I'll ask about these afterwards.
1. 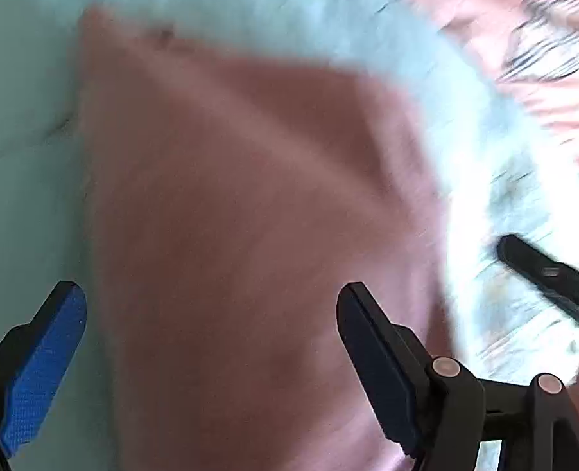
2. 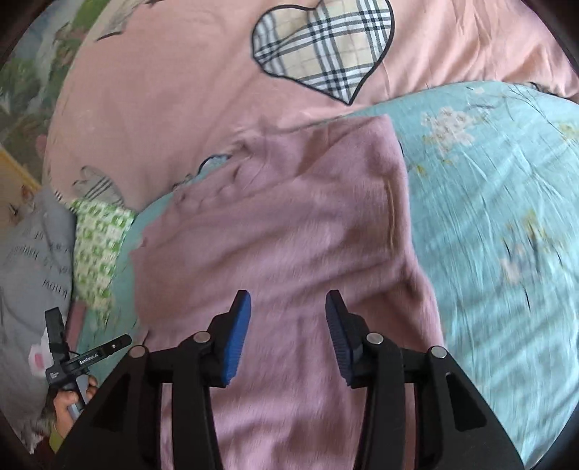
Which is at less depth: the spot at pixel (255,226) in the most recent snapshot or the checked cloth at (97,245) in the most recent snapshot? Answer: Measured from the camera, the closer of the spot at pixel (255,226) in the most recent snapshot and the checked cloth at (97,245) in the most recent snapshot is the spot at pixel (255,226) in the most recent snapshot.
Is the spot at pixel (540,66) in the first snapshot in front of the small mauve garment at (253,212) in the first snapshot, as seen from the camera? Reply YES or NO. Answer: NO
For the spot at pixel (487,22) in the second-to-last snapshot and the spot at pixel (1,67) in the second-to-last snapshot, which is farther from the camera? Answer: Between the spot at pixel (487,22) in the second-to-last snapshot and the spot at pixel (1,67) in the second-to-last snapshot, the more distant from the lens is the spot at pixel (487,22) in the second-to-last snapshot.
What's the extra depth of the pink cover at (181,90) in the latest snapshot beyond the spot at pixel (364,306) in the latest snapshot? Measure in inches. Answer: The camera's distance to the pink cover at (181,90) in the latest snapshot is greater than its distance to the spot at pixel (364,306) in the latest snapshot by 2 inches.
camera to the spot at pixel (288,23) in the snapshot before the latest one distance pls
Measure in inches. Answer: The range from the camera to the spot at pixel (288,23) in the snapshot before the latest one is 11 inches.
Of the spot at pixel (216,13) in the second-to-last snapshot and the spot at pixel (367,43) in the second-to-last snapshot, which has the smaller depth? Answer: In the comparison between the spot at pixel (216,13) in the second-to-last snapshot and the spot at pixel (367,43) in the second-to-last snapshot, the closer to the camera is the spot at pixel (216,13) in the second-to-last snapshot.
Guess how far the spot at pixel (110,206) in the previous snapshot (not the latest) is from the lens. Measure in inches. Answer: The depth of the spot at pixel (110,206) in the previous snapshot (not the latest) is 7 inches.
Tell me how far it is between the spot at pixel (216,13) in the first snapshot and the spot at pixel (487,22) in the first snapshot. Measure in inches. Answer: Between the spot at pixel (216,13) in the first snapshot and the spot at pixel (487,22) in the first snapshot, the distance is 14 inches.
